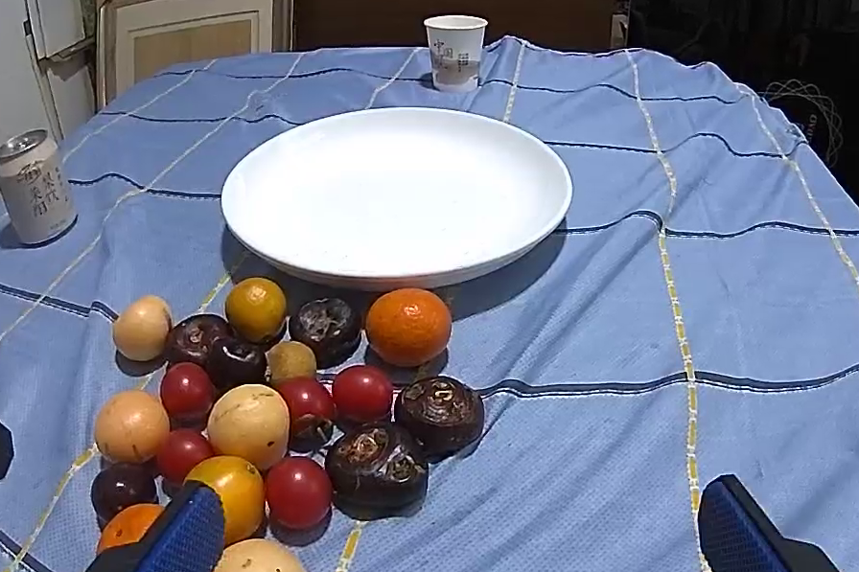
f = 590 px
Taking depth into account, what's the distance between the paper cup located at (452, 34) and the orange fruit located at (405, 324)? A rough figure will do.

About 45 cm.

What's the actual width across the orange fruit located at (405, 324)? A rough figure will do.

About 4 cm.

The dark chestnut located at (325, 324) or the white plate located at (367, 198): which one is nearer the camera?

The dark chestnut.

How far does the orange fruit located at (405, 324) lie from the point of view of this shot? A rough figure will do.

About 30 cm.

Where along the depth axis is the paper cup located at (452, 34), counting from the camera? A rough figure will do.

About 62 cm.

